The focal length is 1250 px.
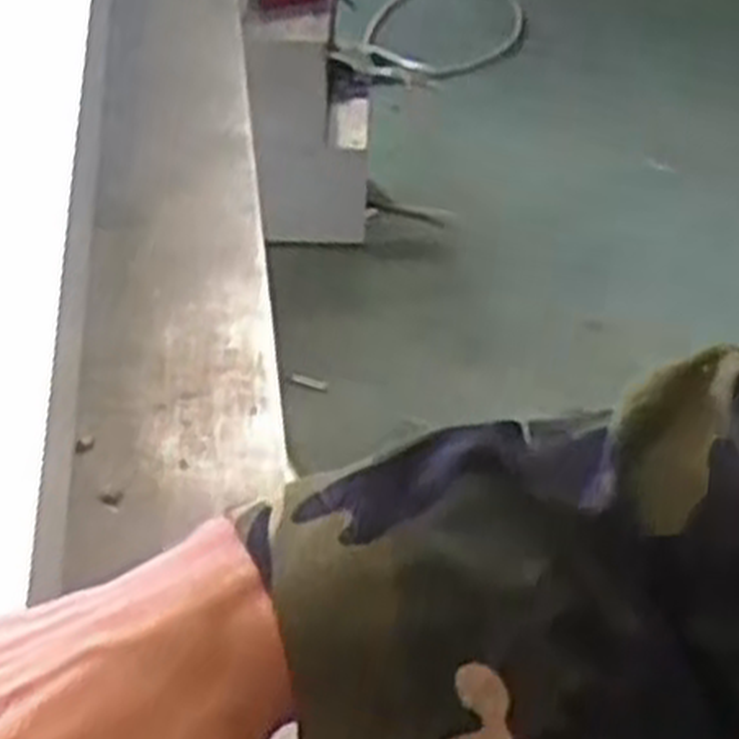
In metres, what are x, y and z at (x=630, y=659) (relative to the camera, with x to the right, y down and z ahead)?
(0.067, 0.075, 0.332)

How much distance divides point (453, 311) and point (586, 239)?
0.361 m

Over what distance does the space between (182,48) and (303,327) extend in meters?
0.477

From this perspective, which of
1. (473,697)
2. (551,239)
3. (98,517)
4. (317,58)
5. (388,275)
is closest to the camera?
(473,697)

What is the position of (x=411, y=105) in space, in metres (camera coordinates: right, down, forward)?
(0.047, -0.295, 1.388)

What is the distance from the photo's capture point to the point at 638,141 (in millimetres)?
1400

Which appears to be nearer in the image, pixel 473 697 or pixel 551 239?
pixel 473 697

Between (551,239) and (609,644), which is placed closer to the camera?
(609,644)

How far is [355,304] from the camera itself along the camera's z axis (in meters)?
1.161

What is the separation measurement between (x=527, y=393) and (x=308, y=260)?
0.242 meters

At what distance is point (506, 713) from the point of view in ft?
1.049

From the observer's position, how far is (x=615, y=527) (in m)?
0.333

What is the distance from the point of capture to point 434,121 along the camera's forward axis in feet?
4.594

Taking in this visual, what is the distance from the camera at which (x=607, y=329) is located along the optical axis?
1.182 metres

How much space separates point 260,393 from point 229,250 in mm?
90

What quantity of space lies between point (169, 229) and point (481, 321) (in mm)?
605

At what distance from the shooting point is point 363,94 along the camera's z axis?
1.192m

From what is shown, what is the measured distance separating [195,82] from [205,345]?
20.4 cm

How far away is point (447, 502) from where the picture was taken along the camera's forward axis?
32.3 centimetres

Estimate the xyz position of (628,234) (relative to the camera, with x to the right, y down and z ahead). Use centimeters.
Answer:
(28.3, -14.8, 137.6)

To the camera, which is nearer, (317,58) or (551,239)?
(317,58)

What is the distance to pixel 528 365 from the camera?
1.187m

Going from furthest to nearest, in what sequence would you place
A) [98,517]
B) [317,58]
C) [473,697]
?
1. [317,58]
2. [98,517]
3. [473,697]
